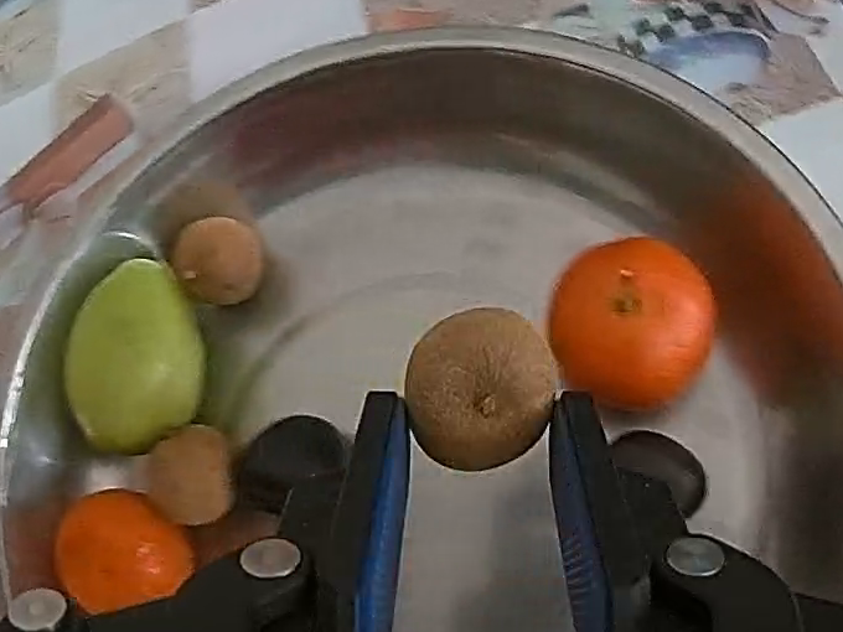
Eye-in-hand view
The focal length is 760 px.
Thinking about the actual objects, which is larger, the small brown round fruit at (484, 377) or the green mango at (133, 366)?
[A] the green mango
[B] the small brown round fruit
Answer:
[A]
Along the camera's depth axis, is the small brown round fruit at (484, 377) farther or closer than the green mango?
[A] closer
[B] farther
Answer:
[A]
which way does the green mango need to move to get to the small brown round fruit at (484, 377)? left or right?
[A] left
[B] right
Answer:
[B]
